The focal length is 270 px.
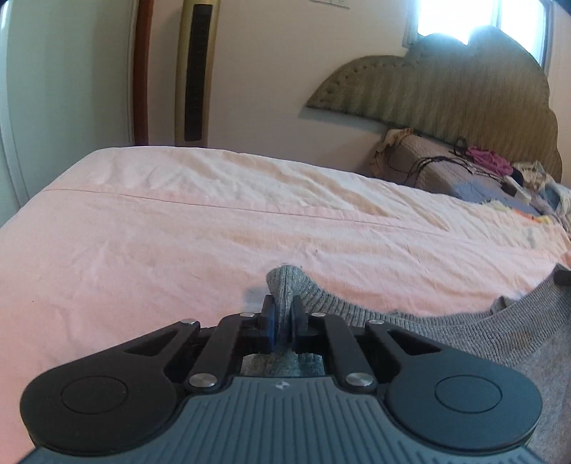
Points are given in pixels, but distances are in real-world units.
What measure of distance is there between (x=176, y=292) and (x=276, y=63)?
1064 millimetres

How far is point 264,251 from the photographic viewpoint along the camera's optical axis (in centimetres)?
24.3

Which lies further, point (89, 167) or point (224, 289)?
point (89, 167)

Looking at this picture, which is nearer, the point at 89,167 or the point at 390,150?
the point at 89,167

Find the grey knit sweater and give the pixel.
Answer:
(482, 332)

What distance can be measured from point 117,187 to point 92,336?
0.213m

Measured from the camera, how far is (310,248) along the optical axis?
258 mm

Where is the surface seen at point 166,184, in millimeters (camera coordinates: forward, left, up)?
(310, 145, 67)

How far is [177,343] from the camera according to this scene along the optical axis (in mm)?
75

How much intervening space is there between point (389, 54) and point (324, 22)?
31.2cm

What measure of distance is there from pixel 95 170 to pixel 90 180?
3.5 centimetres

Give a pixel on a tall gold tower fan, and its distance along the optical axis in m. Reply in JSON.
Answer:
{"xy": [195, 71], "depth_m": 0.760}

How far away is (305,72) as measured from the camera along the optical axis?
95.7 centimetres

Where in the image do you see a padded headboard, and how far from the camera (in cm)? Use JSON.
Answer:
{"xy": [446, 93], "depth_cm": 93.9}

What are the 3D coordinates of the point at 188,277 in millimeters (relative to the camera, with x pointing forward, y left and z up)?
(203, 74, -32)

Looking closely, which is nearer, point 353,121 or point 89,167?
point 89,167

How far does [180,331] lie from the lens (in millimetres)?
84

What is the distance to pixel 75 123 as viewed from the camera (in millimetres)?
607

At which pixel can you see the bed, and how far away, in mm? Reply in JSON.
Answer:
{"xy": [178, 232], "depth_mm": 244}

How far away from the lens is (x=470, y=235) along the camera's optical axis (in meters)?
0.344

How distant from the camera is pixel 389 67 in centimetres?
90.5
